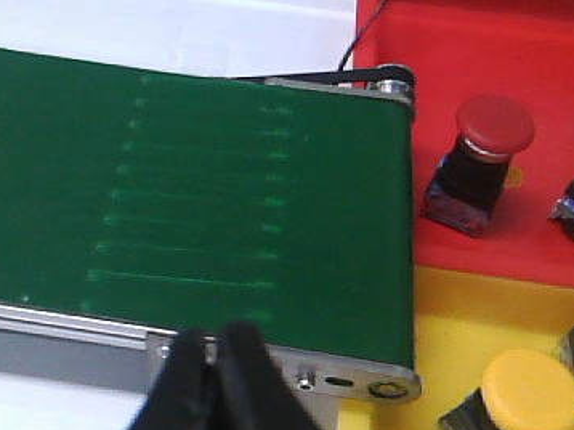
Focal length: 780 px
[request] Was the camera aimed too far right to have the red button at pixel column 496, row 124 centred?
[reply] No
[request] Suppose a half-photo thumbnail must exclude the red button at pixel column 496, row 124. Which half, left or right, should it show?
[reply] Left
